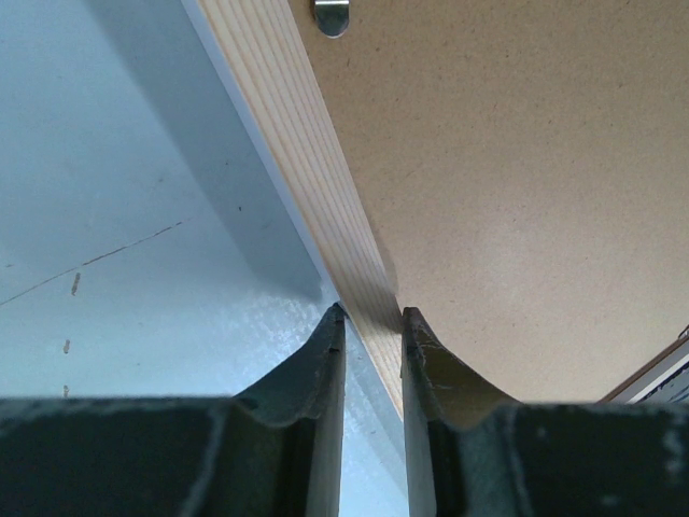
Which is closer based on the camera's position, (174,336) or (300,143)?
(300,143)

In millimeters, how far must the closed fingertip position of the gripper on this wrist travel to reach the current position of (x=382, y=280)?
13

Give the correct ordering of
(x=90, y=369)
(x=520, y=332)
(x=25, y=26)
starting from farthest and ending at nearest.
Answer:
1. (x=520, y=332)
2. (x=90, y=369)
3. (x=25, y=26)

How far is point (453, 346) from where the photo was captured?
0.197 m

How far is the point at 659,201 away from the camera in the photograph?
0.677 feet

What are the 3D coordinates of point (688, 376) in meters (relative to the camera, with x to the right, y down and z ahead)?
(0.325, 0.111, 0.408)

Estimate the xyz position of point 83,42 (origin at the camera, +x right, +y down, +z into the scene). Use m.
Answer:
(-0.050, -0.041, 0.092)

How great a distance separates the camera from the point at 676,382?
40.2 centimetres

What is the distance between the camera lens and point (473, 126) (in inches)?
5.39

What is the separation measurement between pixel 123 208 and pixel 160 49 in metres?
0.037

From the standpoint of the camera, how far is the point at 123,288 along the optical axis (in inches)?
4.85

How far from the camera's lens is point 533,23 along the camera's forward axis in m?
0.126

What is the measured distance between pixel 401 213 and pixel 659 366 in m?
0.298

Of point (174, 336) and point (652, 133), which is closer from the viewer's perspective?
point (174, 336)

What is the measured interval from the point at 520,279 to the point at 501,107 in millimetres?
82

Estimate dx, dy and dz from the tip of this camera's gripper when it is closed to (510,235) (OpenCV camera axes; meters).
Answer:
(0.053, -0.028, 0.024)

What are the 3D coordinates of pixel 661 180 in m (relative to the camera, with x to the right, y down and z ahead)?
(0.144, -0.035, 0.198)

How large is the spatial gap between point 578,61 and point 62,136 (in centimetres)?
14.3

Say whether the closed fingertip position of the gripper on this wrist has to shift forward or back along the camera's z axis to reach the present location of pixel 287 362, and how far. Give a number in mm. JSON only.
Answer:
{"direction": "back", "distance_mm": 50}

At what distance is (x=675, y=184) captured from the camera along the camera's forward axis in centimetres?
20.4

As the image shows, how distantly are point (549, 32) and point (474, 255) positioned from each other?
77 millimetres

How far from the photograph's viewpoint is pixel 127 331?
0.131 meters

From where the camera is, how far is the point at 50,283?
4.52 inches

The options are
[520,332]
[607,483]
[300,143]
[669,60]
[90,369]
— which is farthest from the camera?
[520,332]

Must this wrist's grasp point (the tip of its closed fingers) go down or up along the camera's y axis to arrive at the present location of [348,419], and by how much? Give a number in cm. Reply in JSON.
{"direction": "down", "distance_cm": 4.9}

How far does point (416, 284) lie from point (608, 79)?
96 mm
